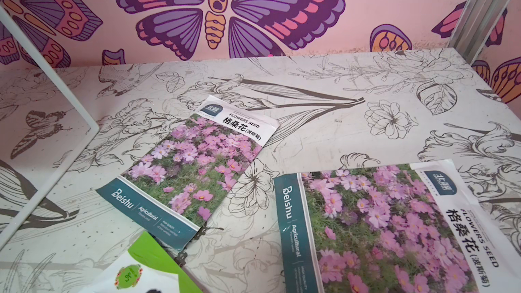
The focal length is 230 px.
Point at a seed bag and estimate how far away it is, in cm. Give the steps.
Position in the image: (379, 228)
Opposite edges: (282, 252), (499, 229)
Span in pixels = √((499 - 282)² + (252 - 229)²) = 218 px
Actual span ≈ 17.9 cm
Distance = focal length · actual span / span in pixels = 230 · 17.9 / 218 = 18.9 cm
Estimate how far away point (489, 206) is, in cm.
20.0
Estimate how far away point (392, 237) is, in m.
0.181
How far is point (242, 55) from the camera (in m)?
0.415
